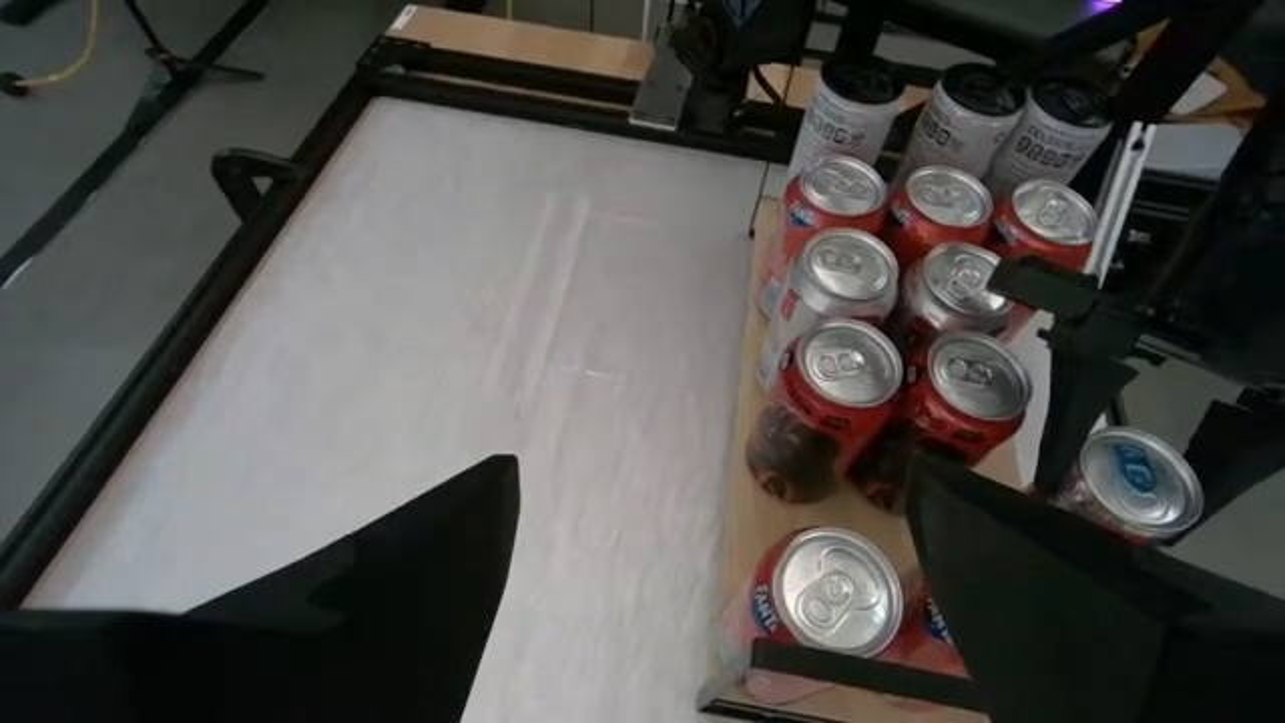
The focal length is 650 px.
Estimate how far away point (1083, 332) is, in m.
0.290
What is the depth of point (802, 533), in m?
0.287
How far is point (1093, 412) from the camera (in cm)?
30.5
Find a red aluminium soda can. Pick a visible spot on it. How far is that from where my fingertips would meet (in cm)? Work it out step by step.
Where the fingertips would meet: pixel (708, 481), depth: about 11.0 cm
Red aluminium soda can: pixel (938, 207), depth: about 40.3 cm
Ahead = object depth - fingertip depth = 40.3 - 11.0 = 29.3 cm
Right of the fingertips: about 17.1 cm
Down from the fingertips: about -11.9 cm
Total distance = sqrt(ahead^2 + right^2 + down^2) = sqrt(29.3^2 + 17.1^2 + (-11.9)^2) = 36.0 cm
